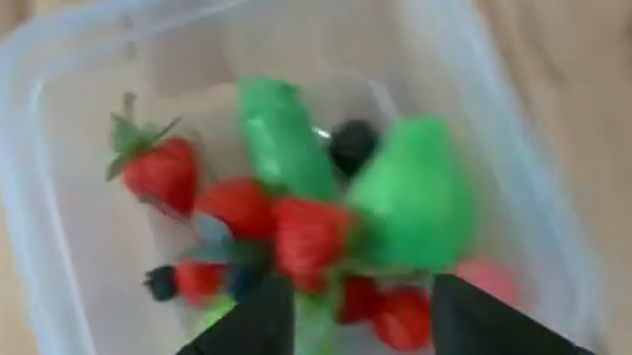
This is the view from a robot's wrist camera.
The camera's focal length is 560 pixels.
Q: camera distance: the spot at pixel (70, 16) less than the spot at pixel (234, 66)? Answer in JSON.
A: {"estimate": true}
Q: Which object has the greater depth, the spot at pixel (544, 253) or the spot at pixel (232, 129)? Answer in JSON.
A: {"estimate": "spot at pixel (232, 129)"}
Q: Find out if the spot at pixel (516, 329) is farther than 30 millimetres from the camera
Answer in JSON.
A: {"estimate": true}
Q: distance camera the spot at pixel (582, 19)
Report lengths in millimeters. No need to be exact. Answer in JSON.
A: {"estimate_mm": 269}
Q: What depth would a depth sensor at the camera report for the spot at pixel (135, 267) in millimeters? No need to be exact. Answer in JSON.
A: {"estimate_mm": 242}
